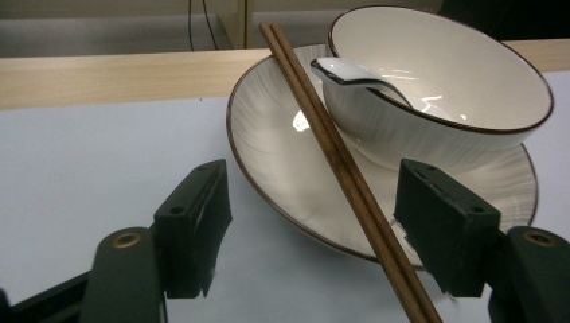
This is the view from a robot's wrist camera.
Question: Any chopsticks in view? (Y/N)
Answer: Y

